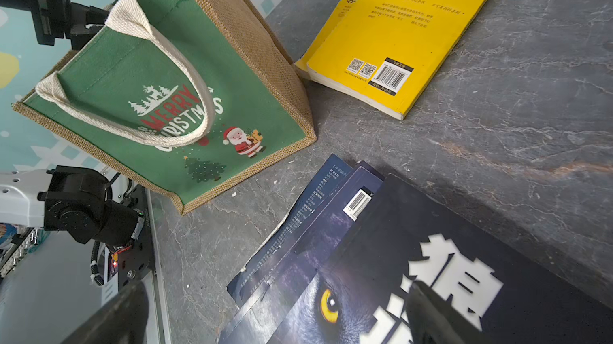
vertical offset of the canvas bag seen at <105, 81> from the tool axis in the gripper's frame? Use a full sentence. In the tool frame, the up-or-down offset from the tool line to the canvas bag seen at <105, 81> is 22 mm up.
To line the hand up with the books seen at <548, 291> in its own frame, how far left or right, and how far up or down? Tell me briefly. Move 157 mm to the right and 53 mm down.
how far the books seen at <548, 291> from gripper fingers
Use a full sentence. The books seen at <548, 291> sit 172 mm from the gripper's fingertips.
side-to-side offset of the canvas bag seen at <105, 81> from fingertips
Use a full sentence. Lining my fingers up with the canvas bag seen at <105, 81> takes a sideways move of 175 mm to the left.
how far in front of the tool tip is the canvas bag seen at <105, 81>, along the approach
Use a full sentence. Ignoring sideways offset, the canvas bag seen at <105, 81> is ahead of the fingertips along the approach axis by 208 mm.
